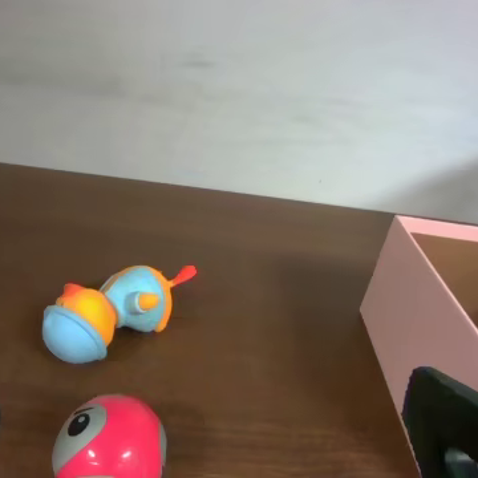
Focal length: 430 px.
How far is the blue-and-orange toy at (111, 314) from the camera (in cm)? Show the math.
Real span: about 9.7 cm
Edges: (43, 333), (170, 298)
Span in pixels = sqrt((170 - 43)^2 + (333 - 298)^2) = 132 px
Depth = focal length * real span / span in pixels = 430 * 9.7 / 132 = 31.6 cm
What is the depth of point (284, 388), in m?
0.32
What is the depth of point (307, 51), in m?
0.54
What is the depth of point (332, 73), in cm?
54.6
